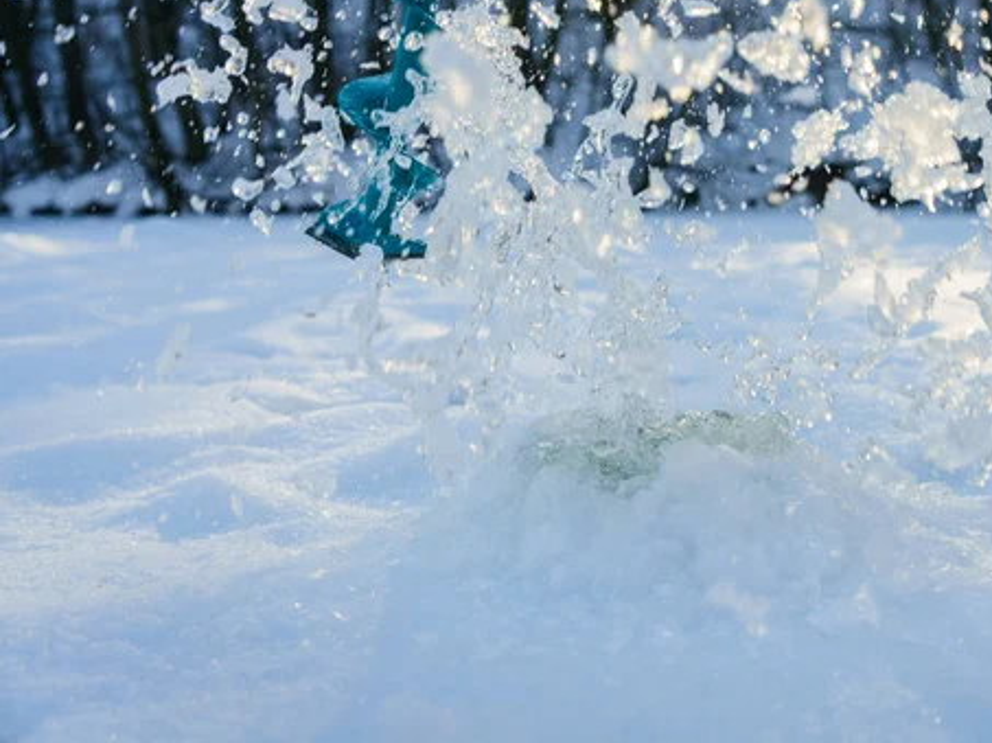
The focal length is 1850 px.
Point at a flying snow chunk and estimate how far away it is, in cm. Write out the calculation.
Position in the image: (668, 58)
Endpoints: (612, 47), (723, 66)
Apparent size = √((723 - 612)² + (66 - 47)²) = 113 px
Actual size ≈ 8.5 cm
Depth = focal length × actual size / apparent size = 1850 × 8.5 / 113 = 139.2 cm
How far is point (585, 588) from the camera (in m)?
1.185
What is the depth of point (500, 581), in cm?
119.2
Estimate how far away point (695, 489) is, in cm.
125.5
